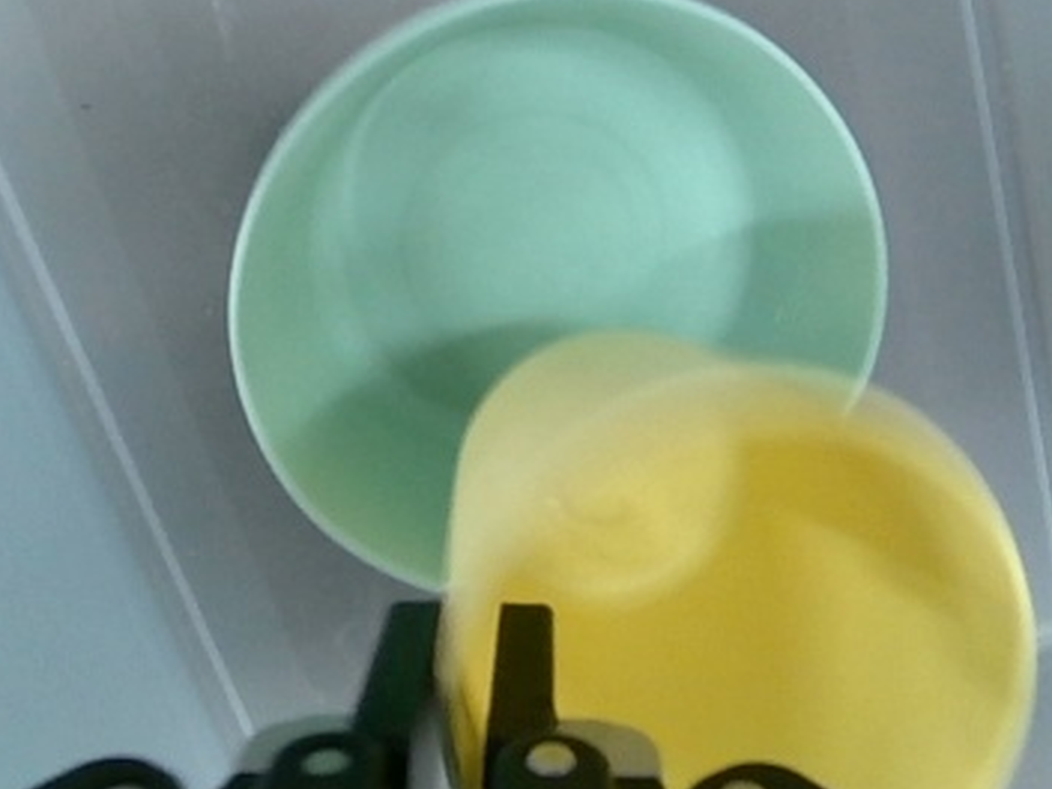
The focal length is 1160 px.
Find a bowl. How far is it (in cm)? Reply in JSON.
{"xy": [539, 282], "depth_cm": 26.0}
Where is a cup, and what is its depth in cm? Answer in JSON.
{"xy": [775, 608], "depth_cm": 19.9}
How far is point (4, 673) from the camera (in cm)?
20.7
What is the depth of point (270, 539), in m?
0.270
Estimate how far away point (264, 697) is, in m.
0.281
